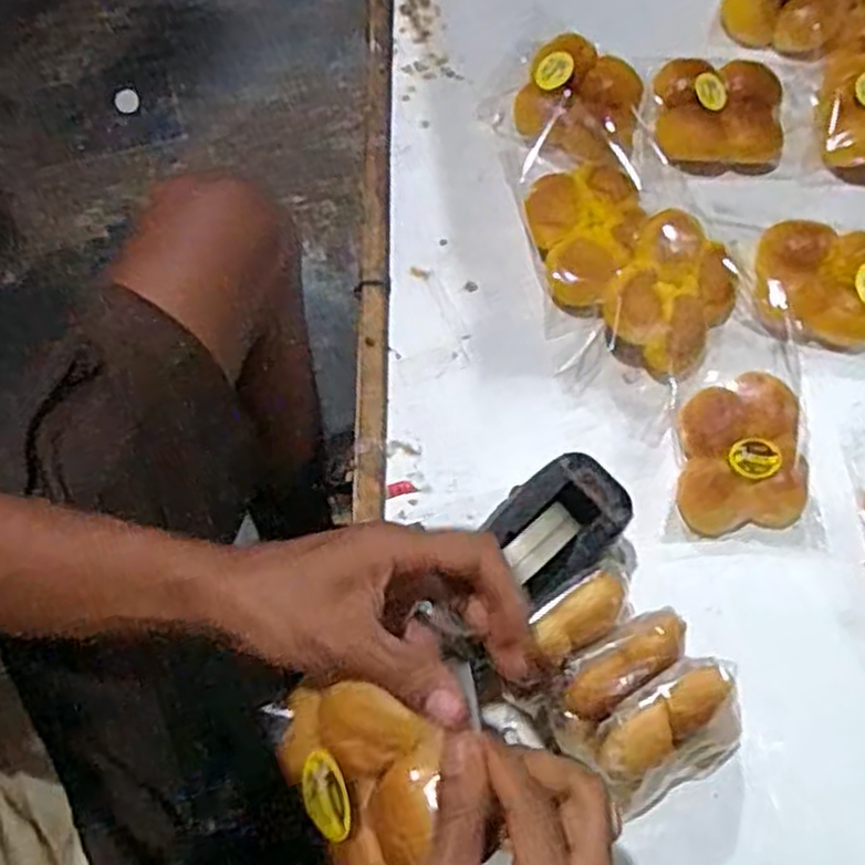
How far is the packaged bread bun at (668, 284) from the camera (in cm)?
69.6
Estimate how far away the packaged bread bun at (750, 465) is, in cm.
66.7
